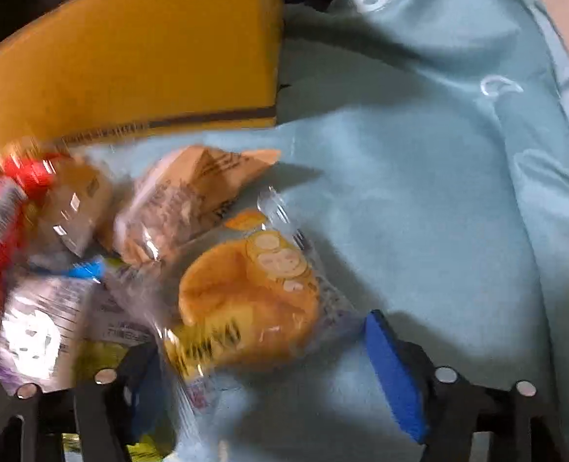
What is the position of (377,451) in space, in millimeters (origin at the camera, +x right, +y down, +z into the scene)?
(36, 84, 89)

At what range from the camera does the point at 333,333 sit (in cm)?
11.2

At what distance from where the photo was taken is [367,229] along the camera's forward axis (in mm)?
145

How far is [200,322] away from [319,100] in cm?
17.9

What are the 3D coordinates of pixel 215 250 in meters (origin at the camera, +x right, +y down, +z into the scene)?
(-0.028, 0.008, 0.118)

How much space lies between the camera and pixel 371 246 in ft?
0.46

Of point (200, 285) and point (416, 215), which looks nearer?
point (200, 285)

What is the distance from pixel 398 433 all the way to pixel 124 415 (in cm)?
9.8

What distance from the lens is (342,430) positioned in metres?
0.10

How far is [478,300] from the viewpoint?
0.390ft

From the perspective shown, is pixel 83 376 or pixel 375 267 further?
pixel 375 267

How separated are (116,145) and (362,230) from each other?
188 millimetres

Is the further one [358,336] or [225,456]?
[358,336]

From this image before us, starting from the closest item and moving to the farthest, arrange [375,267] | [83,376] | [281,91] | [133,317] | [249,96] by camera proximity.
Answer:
[83,376] → [133,317] → [375,267] → [249,96] → [281,91]

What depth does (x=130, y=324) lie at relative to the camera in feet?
0.37

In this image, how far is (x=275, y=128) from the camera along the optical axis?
193mm

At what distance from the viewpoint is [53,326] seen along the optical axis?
0.09 m

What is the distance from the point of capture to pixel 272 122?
19.2 cm

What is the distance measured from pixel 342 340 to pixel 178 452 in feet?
0.27

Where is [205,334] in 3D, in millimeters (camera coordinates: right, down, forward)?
(-27, 35, 97)

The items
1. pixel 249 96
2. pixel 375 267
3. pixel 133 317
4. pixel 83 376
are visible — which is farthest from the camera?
pixel 249 96

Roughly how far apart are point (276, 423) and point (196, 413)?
33 millimetres

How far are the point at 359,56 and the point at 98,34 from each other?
0.23 meters
